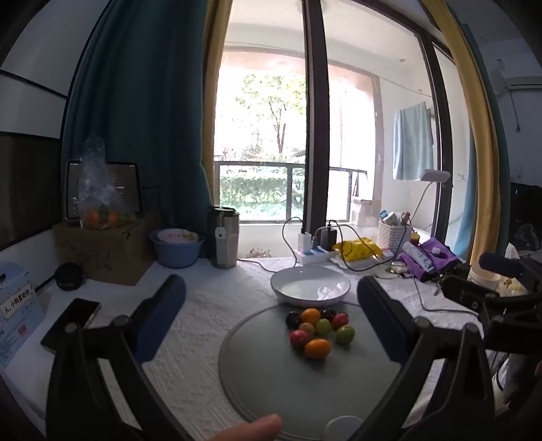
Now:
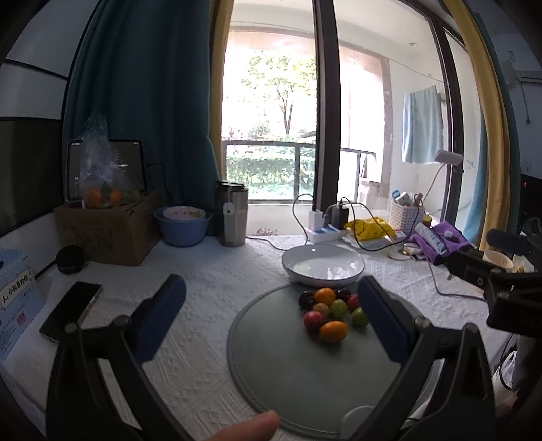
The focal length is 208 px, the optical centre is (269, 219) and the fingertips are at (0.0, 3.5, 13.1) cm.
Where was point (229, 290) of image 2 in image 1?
[221, 310]
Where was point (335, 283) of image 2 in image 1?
[320, 303]
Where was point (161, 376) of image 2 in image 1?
[158, 388]
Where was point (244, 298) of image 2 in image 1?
[235, 318]
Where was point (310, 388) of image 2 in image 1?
[295, 400]
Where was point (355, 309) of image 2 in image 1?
[339, 327]
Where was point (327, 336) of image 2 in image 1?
[311, 353]
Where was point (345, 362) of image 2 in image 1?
[329, 377]
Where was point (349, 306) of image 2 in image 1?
[334, 325]
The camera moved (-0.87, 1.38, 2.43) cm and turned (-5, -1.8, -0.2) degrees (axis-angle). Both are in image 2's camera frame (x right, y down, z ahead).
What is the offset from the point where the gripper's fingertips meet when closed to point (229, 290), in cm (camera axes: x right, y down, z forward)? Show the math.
In image 1: (221, 310)
Lens distortion: small
Without the rotation = (221, 310) rotated by (5, 1.8, 0.2) degrees = (229, 288)
Parallax in y = 288 - 290 = -2 px, too small to triangulate
Depth by eye ≈ 35.4 cm
Right of the camera ≈ -7.2 cm
Down from the camera ≈ 12.9 cm
From the fingertips = (right, down, depth) - fingertips = (-7.2, 12.9, 35.4) - (0.0, 3.5, 13.1) = (-7.2, 9.4, 22.3) cm
Between the fingers? no
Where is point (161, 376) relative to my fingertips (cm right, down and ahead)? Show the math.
In image 1: (158, 388)
Lens distortion: too large to triangulate
Depth by eye ≈ 16.4 cm
Right of the camera ≈ -12.5 cm
Down from the camera ≈ 18.2 cm
From the fingertips = (right, down, depth) - fingertips = (-12.5, 18.2, 16.4) - (0.0, 3.5, 13.1) = (-12.5, 14.7, 3.3) cm
Between the fingers? no
